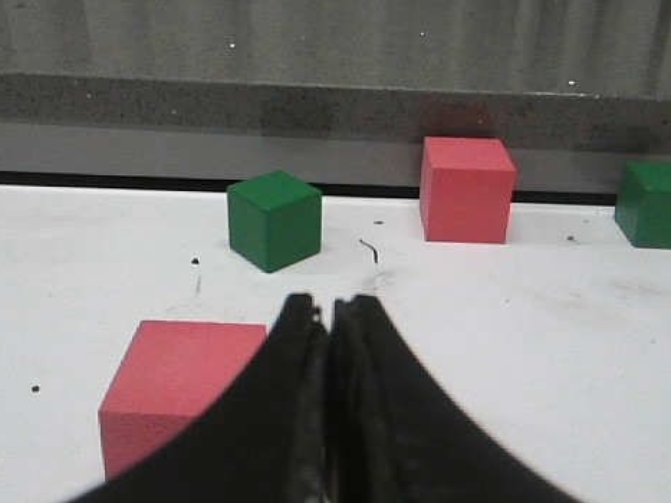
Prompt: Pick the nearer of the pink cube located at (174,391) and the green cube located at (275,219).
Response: pink cube

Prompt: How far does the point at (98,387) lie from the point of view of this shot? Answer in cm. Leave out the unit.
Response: 38.2

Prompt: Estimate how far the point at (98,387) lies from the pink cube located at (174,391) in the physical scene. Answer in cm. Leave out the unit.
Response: 10.8

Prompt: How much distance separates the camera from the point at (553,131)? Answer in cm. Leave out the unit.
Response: 55.3

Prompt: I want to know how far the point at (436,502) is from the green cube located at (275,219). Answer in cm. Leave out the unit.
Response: 40.4

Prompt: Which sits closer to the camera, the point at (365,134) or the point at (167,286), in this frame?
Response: point at (167,286)

